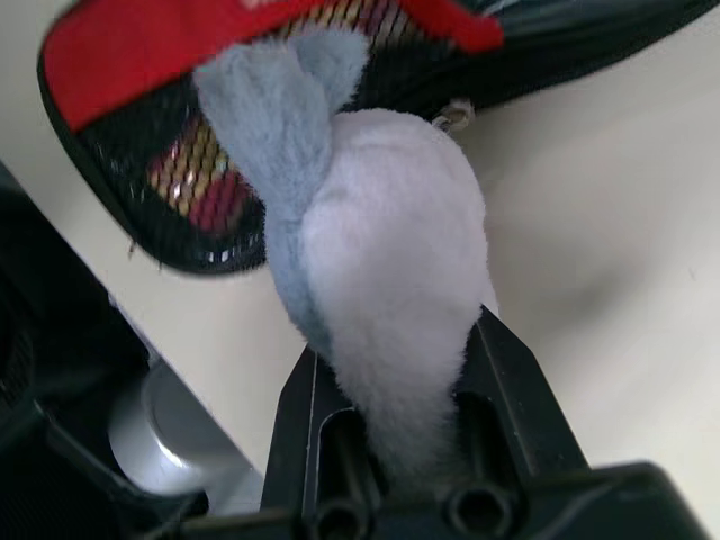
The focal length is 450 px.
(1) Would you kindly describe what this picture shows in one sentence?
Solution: A black gripper holds a fluffy white and blue-grey plush item above a pale surface, with a red and black mesh pouch beside it.
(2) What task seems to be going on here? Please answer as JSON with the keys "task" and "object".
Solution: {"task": "gripping or moving a soft item near a mesh pouch", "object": "white and blue-grey plush item"}
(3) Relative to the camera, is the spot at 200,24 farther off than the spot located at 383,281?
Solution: Yep
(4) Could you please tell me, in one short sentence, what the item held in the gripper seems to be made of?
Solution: It seems to be made of soft, plush fabric.
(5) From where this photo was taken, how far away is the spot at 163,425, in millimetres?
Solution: Around 269 millimeters
